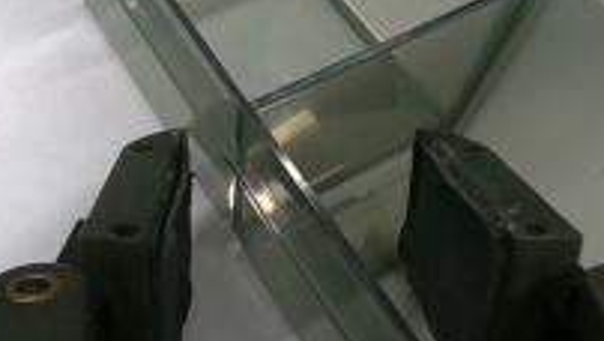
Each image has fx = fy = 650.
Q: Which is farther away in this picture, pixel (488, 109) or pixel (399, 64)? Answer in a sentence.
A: The more distant is pixel (488, 109).
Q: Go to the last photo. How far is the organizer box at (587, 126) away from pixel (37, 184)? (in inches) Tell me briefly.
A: roughly 3.5 inches
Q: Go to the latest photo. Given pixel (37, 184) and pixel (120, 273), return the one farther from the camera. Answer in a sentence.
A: Pixel (37, 184) is more distant.
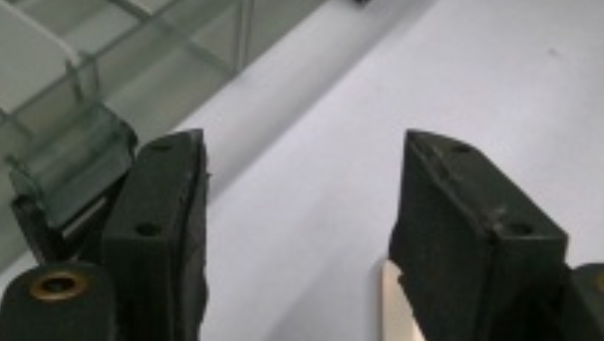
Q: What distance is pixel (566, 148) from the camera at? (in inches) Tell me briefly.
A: 7.0 inches.
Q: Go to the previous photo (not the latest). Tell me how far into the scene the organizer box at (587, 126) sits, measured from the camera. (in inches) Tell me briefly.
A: Roughly 3.8 inches from the viewpoint.
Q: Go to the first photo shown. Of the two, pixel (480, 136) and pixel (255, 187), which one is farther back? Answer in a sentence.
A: My answer is pixel (480, 136).
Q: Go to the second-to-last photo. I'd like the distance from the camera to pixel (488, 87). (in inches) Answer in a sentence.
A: I'd estimate 4.4 inches.
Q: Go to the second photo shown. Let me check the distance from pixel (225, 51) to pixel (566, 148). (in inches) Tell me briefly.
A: 3.7 inches or so.
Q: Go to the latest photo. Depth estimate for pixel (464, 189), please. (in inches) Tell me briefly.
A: Close to 3.3 inches.
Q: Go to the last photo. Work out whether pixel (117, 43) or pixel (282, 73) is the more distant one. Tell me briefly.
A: Farther: pixel (282, 73)
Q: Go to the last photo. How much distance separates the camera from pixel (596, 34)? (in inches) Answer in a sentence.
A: The camera is 8.1 inches from pixel (596, 34).
